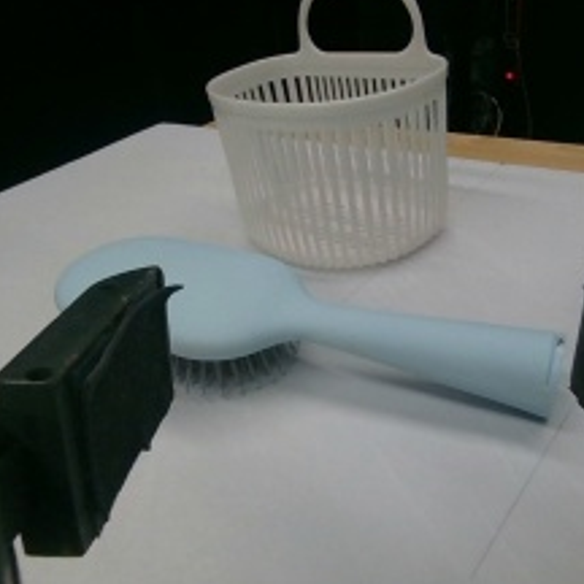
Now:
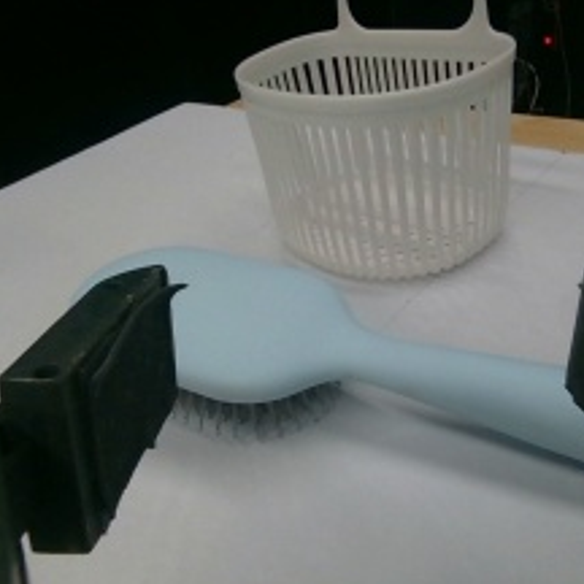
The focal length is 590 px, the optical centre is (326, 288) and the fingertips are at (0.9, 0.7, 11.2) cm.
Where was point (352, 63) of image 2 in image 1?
[312, 82]
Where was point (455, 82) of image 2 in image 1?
[394, 93]
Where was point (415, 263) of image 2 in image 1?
[365, 255]
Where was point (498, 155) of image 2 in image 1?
[436, 163]
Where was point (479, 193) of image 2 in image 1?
[420, 195]
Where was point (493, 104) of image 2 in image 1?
[427, 115]
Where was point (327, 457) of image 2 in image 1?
[282, 409]
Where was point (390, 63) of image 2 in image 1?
[345, 81]
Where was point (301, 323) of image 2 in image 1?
[262, 294]
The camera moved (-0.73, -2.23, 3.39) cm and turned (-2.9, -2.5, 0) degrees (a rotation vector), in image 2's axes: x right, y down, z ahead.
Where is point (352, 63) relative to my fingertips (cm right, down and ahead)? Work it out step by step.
Same point in image 1: (312, 82)
Lens distortion: small
With the camera's turn undone = (312, 82) rotated by (2.9, 2.5, 0) degrees = (338, 48)
Disparity in y = 48 - 63 = -15 px
Pixels from centre = 48 - 288 = -240 px
Depth = (focal length × move down - pixels from centre × move ahead) / disparity = (590 × (-2.23) - (-240) × 3.39) / (-15) = (-1315.7 - (-813.6)) / (-15) = -502.1 / (-15) = 33.5 cm
Right of the camera = (x - centre x) × depth / focal length = (352 - 326) × 33.5 / 590 = 1.5 cm
Down from the camera = (y - centre y) × depth / focal length = (63 - 288) × 33.5 / 590 = -12.8 cm
From the fingertips = (right, down, depth) - fingertips = (1.5, -12.8, 33.5) - (0.9, 0.7, 11.2) = (0.6, -13.5, 22.3) cm
Between the fingers? no
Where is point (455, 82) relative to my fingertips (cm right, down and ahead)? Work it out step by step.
Same point in image 1: (394, 93)
Lens distortion: small
With the camera's turn undone = (394, 93) rotated by (2.9, 2.5, 0) degrees = (422, 58)
Disparity in x = 422 - 455 = -33 px
Pixels from centre = 422 - 326 = 96 px
Depth = (focal length × move right - pixels from centre × move ahead) / disparity = (590 × (-0.73) - 96 × 3.39) / (-33) = (-430.7 - 325.44) / (-33) = -756.14 / (-33) = 22.9 cm
Right of the camera = (x - centre x) × depth / focal length = (455 - 326) × 22.9 / 590 = 5.0 cm
Down from the camera = (y - centre y) × depth / focal length = (82 - 288) × 22.9 / 590 = -8.0 cm
From the fingertips = (right, down, depth) - fingertips = (5.0, -8.0, 22.9) - (0.9, 0.7, 11.2) = (4.1, -8.7, 11.7) cm
Between the fingers? no
